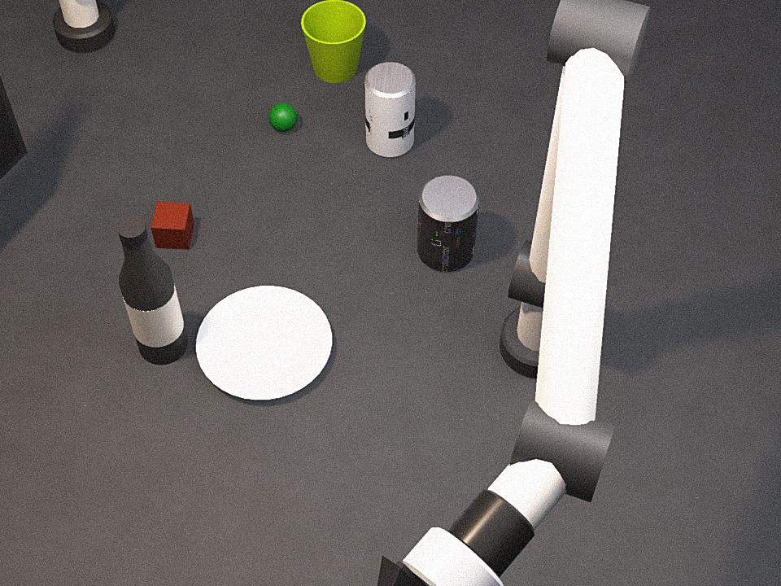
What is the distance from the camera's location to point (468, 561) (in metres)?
0.988

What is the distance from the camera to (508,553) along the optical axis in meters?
1.011

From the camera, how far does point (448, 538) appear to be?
1.001 metres

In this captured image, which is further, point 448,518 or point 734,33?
point 734,33

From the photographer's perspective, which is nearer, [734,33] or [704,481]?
[704,481]

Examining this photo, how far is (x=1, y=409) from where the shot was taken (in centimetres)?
143.9

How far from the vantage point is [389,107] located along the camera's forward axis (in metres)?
1.586

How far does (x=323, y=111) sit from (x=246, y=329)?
0.381 meters

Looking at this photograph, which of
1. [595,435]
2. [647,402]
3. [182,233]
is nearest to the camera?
[595,435]

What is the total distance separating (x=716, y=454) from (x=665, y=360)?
0.134 metres

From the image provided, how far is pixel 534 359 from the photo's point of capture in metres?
1.441

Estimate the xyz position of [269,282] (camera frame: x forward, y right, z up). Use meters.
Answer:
(1.548, -0.153, 0.014)

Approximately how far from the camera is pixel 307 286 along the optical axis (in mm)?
1544

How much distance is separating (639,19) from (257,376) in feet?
2.116

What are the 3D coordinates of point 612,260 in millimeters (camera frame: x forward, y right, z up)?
(1569, 285, 41)

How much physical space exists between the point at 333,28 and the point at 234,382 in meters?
0.585

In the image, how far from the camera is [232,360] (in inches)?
58.06
